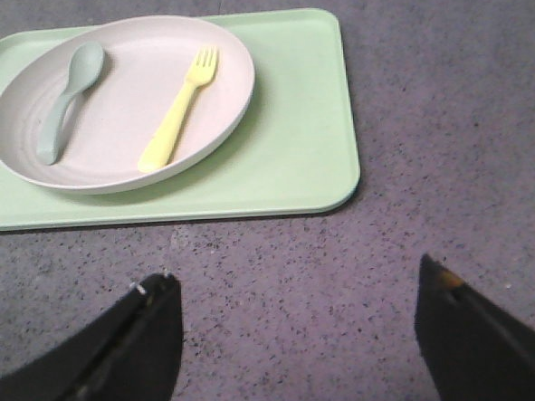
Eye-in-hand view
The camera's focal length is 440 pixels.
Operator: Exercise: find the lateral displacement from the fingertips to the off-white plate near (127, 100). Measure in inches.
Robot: 6.1 in left
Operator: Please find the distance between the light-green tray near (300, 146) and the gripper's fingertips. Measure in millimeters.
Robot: 250 mm
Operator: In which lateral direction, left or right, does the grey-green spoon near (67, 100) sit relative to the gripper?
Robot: left
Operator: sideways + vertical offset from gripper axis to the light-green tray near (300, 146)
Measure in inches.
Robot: 0.2 in right / 1.1 in down
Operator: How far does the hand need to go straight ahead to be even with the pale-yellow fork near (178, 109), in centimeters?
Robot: 29.2 cm
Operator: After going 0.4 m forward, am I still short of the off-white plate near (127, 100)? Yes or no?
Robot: no
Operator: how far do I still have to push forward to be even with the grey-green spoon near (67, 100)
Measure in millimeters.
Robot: 302 mm
